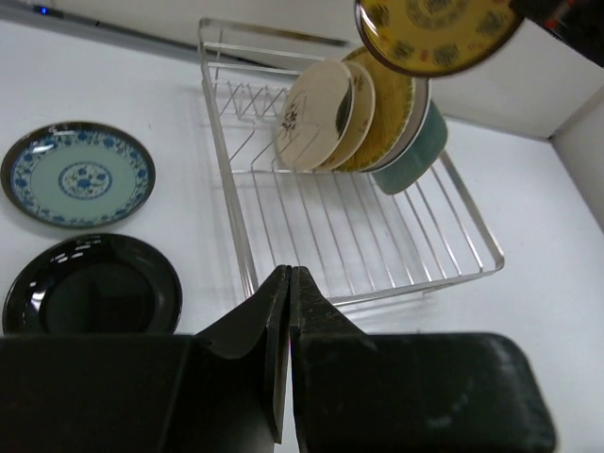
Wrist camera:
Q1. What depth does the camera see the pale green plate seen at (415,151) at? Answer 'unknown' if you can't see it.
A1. 478 mm

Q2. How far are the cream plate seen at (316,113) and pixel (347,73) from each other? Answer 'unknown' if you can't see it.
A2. 67 mm

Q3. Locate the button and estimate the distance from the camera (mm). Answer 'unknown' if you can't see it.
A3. unknown

